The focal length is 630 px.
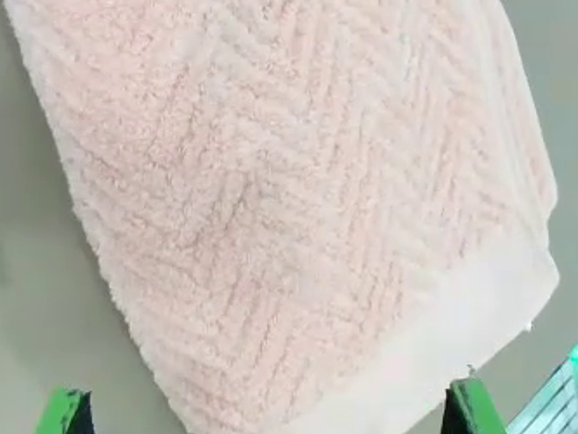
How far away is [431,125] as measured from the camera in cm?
22.6

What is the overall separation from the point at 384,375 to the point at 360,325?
24mm

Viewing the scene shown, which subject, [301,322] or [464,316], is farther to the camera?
[464,316]

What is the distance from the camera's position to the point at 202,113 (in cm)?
17.5

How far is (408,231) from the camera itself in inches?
8.83

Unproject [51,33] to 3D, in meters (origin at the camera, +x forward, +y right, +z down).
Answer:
(0.157, -0.064, -0.050)

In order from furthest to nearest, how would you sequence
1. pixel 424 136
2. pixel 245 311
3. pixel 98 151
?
pixel 424 136 > pixel 245 311 > pixel 98 151

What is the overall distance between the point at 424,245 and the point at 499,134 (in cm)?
6.2

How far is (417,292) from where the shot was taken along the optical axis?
0.228 m

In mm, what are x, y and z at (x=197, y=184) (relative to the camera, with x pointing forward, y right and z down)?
(179, -26, -9)

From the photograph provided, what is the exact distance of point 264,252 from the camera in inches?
7.62

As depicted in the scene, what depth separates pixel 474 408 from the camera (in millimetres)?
125

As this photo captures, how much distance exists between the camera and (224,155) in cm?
18.1

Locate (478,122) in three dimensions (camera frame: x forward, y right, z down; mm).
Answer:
(241, 75, -38)

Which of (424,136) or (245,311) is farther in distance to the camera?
(424,136)

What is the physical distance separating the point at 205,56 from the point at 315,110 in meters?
0.042

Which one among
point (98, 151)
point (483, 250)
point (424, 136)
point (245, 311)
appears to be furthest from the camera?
point (483, 250)

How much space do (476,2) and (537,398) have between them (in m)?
0.518

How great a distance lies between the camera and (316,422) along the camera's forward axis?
210 mm

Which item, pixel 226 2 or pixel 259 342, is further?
pixel 259 342

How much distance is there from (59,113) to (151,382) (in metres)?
0.120

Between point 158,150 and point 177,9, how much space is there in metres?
0.040

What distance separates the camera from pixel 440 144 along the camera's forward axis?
0.229m
